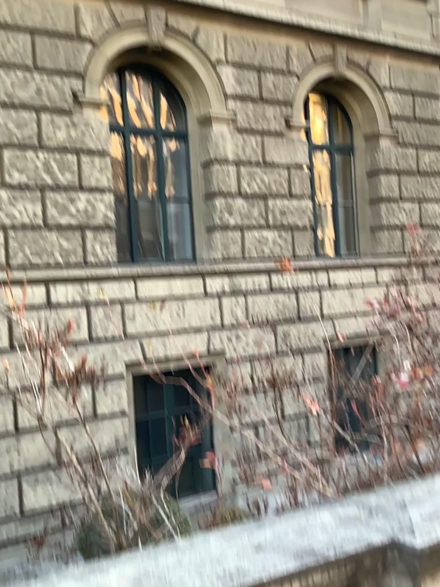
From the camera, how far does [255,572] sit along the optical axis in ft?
5.09

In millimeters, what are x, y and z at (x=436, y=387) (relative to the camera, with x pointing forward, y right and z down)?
(2904, 965, 420)

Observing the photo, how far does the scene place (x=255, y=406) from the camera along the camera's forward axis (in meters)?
2.36

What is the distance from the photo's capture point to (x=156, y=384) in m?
2.22

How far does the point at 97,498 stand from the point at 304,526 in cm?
85

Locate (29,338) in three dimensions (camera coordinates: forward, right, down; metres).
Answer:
(1.84, -0.53, 0.13)

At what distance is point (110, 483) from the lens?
2.30 meters

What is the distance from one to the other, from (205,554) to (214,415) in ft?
2.08

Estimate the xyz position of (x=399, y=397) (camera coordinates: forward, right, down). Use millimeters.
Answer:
(2836, 781, 450)

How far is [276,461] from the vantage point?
2.28 meters

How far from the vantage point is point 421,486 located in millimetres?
2131

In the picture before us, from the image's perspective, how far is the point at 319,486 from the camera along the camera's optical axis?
2.19 metres

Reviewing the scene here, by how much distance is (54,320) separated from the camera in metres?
2.48

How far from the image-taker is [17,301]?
92.6 inches

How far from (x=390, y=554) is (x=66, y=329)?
3.64 feet
